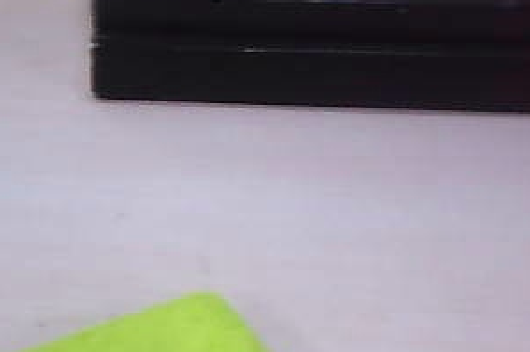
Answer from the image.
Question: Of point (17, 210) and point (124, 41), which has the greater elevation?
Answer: point (124, 41)

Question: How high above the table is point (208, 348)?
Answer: about 2.3cm

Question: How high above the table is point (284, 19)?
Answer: about 3.8cm

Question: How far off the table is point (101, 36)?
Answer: about 3.1cm

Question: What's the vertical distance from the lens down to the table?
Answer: about 20.5cm

